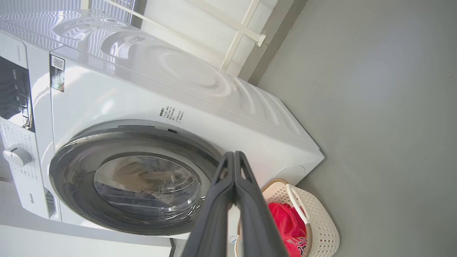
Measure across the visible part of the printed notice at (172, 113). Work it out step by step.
Actual size ≈ 5.0 cm
Endpoints: (161, 109), (182, 118)
Size in the image = √((182 − 161)² + (118 − 109)²) = 23 px
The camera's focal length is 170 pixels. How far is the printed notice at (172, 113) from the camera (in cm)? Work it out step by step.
Distance = focal length × actual size / size in the image = 170 × 5.0 / 23 = 37.0 cm
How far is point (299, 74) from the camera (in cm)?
84.8
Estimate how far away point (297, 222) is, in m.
0.466
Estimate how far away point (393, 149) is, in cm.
41.1
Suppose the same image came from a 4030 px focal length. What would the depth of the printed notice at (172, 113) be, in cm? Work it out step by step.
Distance = focal length × actual size / size in the image = 4030 × 5.0 / 23 = 876.1 cm
